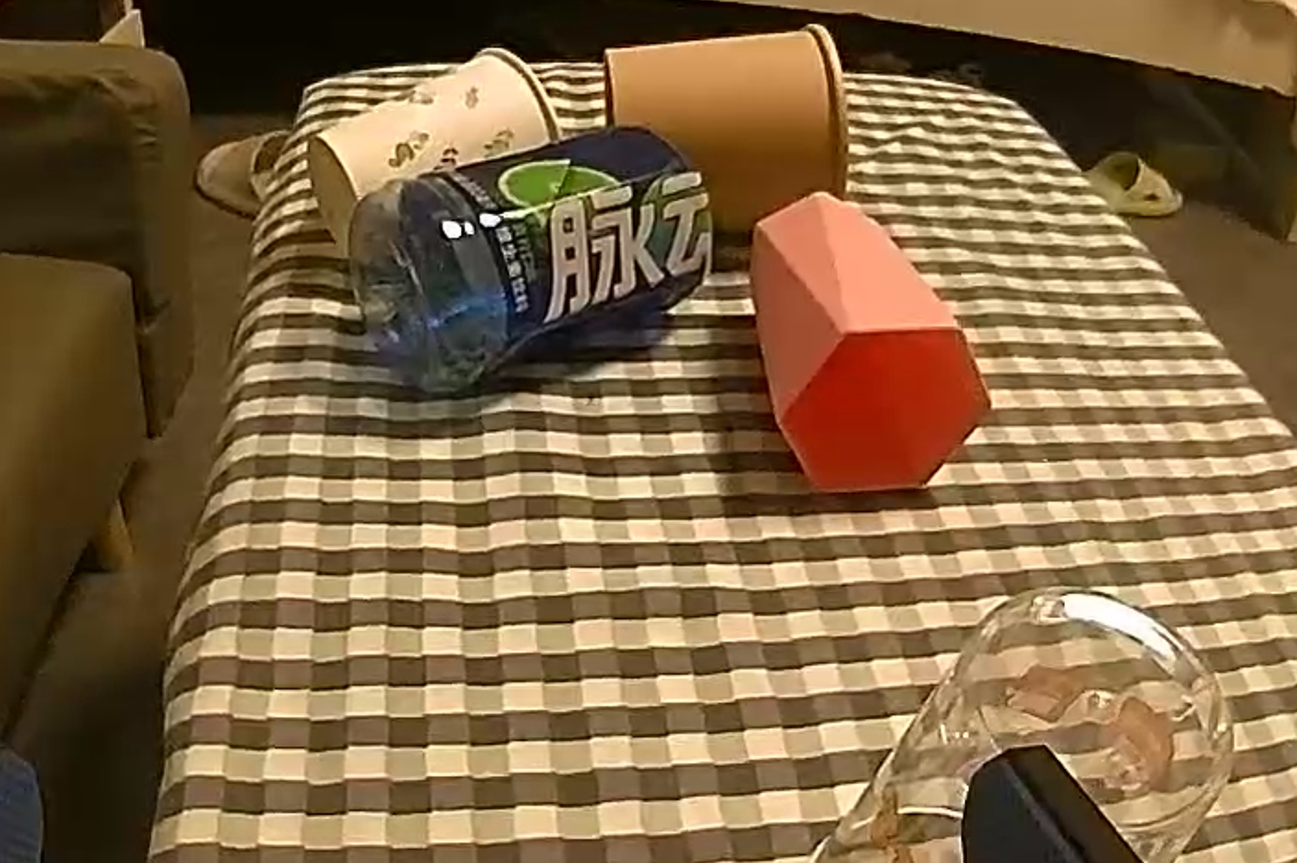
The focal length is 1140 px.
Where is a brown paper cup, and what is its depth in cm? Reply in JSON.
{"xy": [749, 104], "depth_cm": 40.2}
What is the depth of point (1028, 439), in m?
0.364
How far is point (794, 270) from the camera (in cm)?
35.0
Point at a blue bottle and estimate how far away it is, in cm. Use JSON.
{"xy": [484, 262], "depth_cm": 33.8}
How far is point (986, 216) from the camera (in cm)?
47.7
